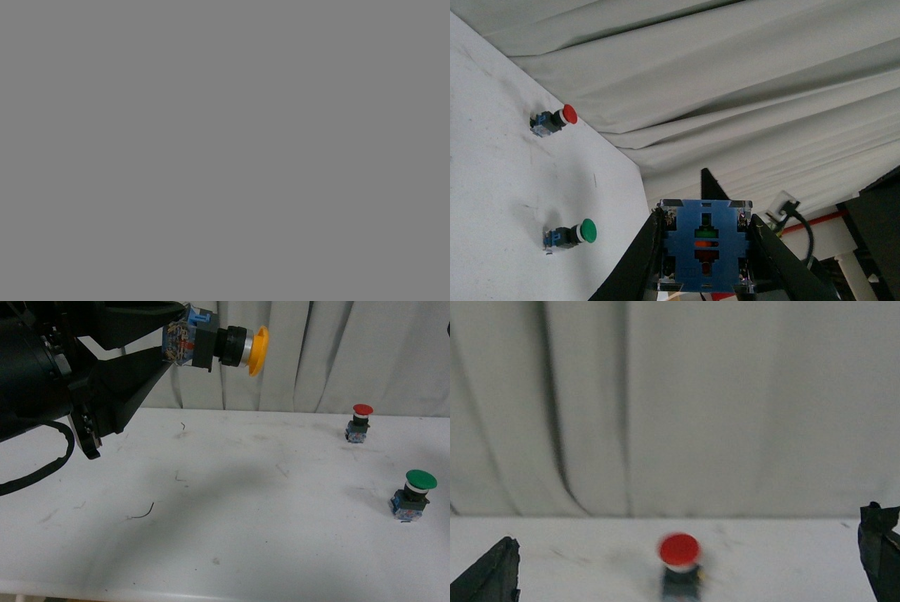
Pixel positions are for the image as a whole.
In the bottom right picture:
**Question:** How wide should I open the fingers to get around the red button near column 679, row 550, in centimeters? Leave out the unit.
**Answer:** 3.7

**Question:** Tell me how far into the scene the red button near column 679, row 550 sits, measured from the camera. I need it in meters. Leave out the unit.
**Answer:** 0.371

